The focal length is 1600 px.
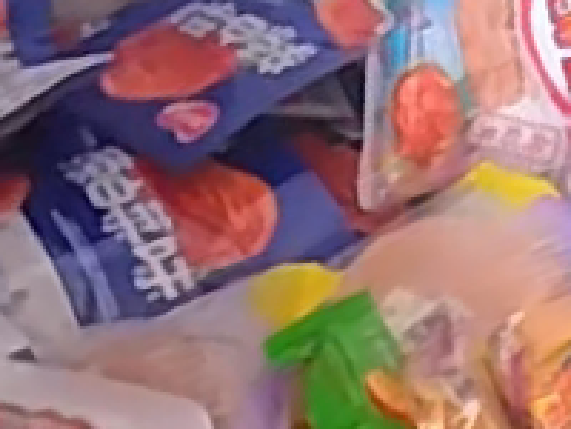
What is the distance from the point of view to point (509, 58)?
2.008 ft

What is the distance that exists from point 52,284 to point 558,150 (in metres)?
0.199

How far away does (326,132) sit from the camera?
65.4cm

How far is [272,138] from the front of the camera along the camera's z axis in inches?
24.93

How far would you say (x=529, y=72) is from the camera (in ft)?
2.022

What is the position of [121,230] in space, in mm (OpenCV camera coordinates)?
(-59, 6, 582)

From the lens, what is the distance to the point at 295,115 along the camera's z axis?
2.098 feet

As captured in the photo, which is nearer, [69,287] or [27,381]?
[27,381]

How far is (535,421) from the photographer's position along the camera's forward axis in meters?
0.473

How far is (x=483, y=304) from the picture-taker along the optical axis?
53.6 cm

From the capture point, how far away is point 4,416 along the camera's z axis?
0.496 m

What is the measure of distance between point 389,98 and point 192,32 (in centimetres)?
10.0

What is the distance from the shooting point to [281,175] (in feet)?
2.014

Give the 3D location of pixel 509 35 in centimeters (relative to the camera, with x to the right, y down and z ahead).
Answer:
(8.6, -6.9, 61.4)

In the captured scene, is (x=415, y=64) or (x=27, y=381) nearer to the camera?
(x=27, y=381)

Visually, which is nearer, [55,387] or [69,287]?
[55,387]

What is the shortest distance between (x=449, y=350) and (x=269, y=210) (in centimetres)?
15.3

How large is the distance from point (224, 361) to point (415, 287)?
8.4cm

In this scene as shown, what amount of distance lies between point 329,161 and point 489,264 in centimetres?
9.6

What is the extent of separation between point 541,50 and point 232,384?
210mm

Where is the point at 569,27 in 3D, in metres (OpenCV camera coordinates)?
(0.111, -0.073, 0.625)
